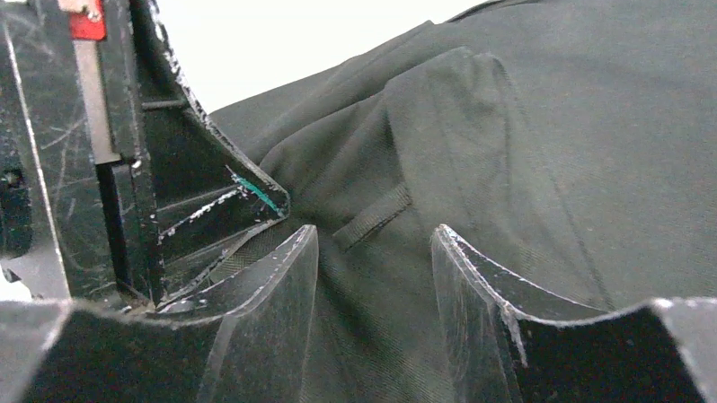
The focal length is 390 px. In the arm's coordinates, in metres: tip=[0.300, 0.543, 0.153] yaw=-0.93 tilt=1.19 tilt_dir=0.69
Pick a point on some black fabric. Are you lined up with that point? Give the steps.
Black fabric: at (557, 134)
Going straight down, the gripper lands at: (382, 242)
Error right in the picture ~ 0.081 m
Error up in the picture ~ 0.048 m
Picture right, in the arm's axes = (cos(yaw), sin(yaw)) = (cos(-0.93), sin(-0.93)) = (0.598, -0.802)
Picture up, in the arm's axes = (-sin(yaw), cos(yaw)) = (0.802, 0.598)
Move = error right * picture right + error up * picture up = 0.081 * (0.598, -0.802) + 0.048 * (0.802, 0.598) = (0.087, -0.036) m
Target = tip + move = (0.300, 0.543) + (0.087, -0.036) = (0.387, 0.507) m
Distance to move = sqrt(0.087**2 + (-0.036)**2) = 0.094 m
Lined up (within 0.02 m)? 0.094 >= 0.02, so no
